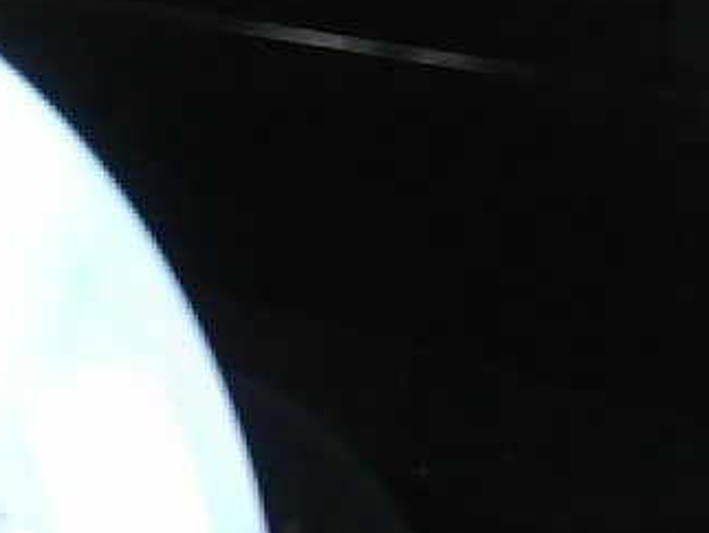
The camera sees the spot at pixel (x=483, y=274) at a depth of 21.4cm.
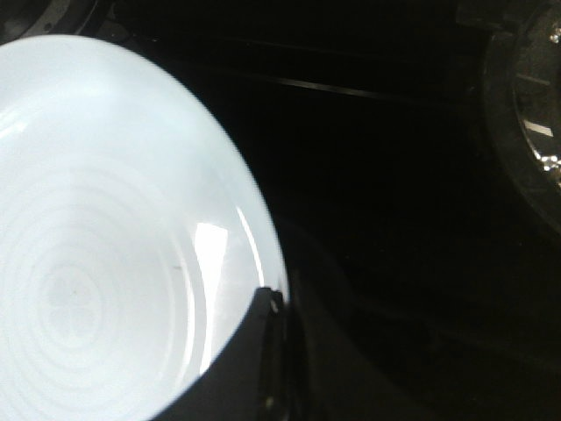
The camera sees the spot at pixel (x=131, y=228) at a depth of 15.4cm.
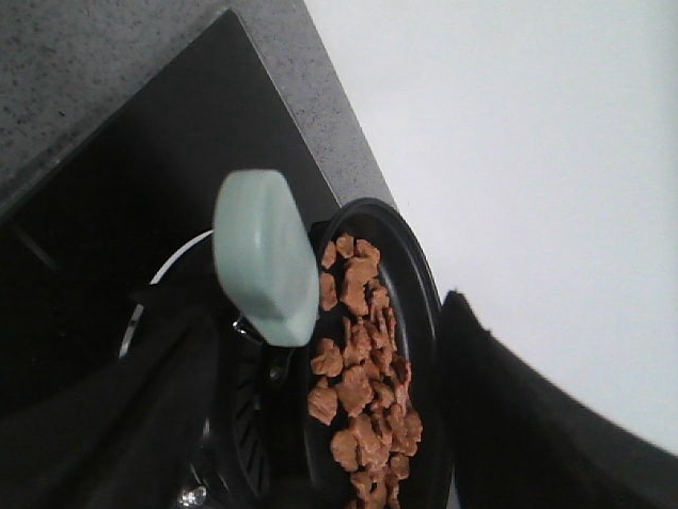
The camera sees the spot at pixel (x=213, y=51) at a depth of 28.9cm.
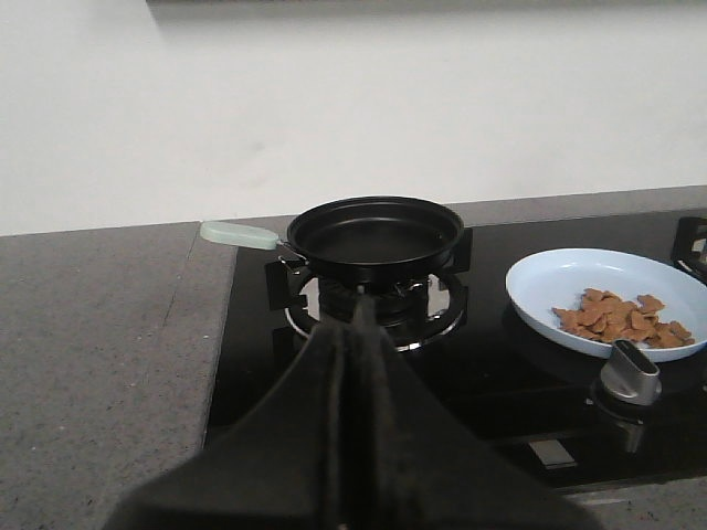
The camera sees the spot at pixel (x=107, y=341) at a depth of 50.6cm.
